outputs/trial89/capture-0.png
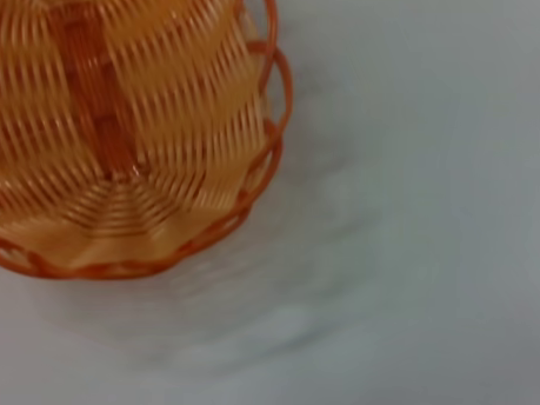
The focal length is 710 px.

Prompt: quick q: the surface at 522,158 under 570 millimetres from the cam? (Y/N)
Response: Y

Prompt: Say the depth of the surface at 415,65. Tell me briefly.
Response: Around 285 millimetres.

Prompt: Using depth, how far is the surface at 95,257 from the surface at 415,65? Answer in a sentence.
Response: I get 147 millimetres.

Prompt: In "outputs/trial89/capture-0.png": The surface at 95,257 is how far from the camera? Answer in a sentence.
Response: It's 219 millimetres away.

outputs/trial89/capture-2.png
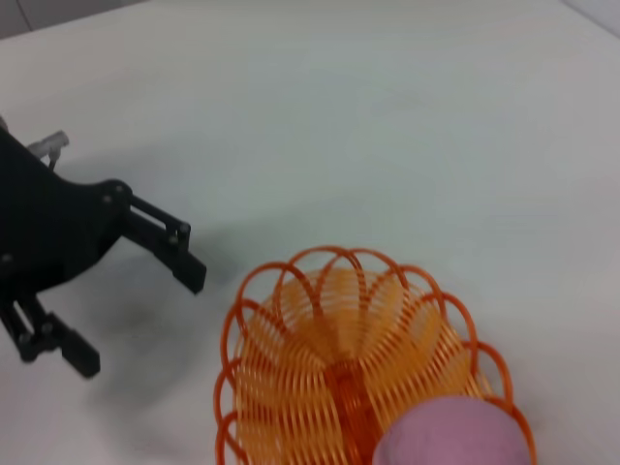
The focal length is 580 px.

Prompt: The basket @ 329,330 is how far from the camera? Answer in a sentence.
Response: The depth is 316 millimetres.

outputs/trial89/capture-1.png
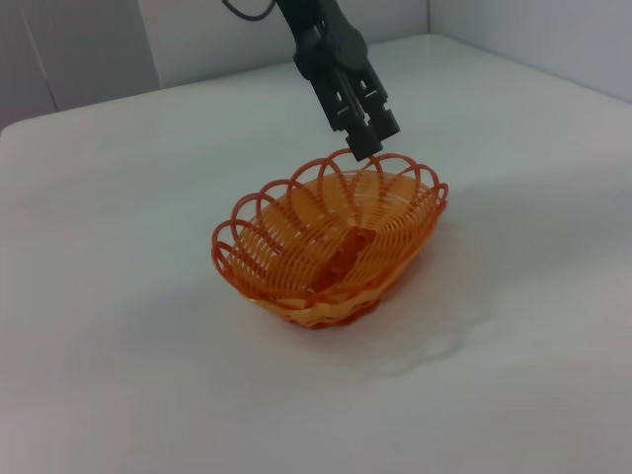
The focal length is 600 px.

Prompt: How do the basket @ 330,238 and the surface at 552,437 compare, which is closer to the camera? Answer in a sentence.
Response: The nearer one is the surface at 552,437.

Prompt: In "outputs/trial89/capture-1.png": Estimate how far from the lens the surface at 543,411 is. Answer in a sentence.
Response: It's 277 millimetres away.

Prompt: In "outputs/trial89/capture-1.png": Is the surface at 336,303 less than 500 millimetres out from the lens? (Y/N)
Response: Y

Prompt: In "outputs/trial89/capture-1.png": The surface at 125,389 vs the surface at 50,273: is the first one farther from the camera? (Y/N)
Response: N

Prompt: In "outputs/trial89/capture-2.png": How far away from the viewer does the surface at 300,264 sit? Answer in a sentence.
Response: The camera is 362 millimetres from the surface at 300,264.

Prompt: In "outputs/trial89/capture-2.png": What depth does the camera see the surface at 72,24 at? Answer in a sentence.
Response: The surface at 72,24 sits about 664 millimetres away.

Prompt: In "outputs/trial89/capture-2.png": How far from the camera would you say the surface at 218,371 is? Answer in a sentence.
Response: It's 322 millimetres away.

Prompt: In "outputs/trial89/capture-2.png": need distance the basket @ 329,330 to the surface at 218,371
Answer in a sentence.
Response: I'd say 65 millimetres.

